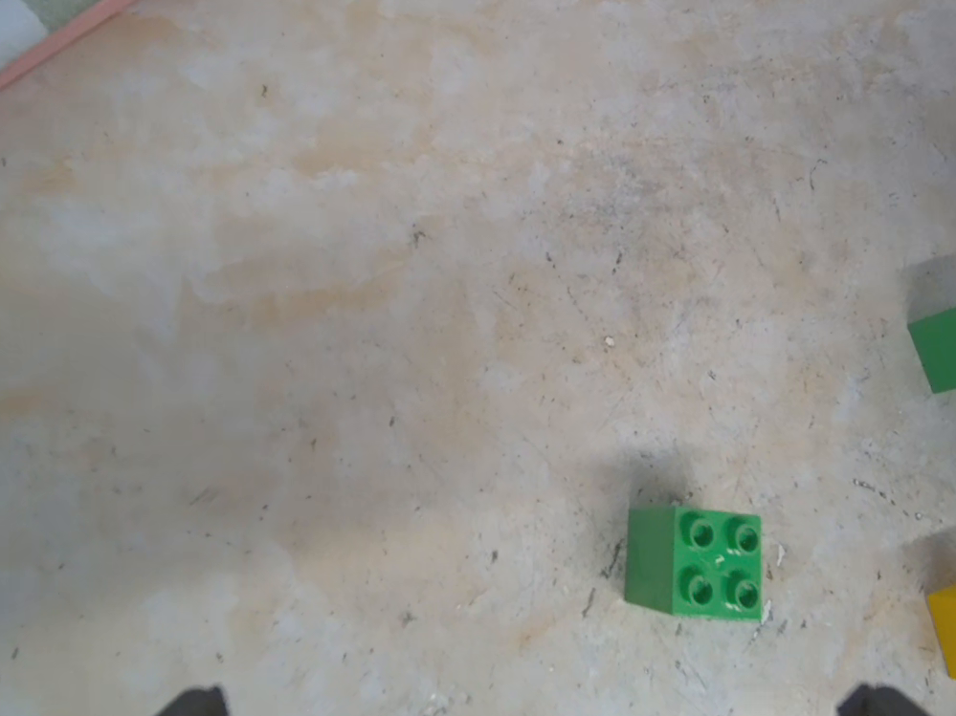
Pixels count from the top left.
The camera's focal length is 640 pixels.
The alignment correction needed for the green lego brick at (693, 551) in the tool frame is 2.1 in to the right and 2.3 in down.
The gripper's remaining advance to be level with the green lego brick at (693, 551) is 3.6 in.
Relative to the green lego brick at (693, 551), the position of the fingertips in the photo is lower.
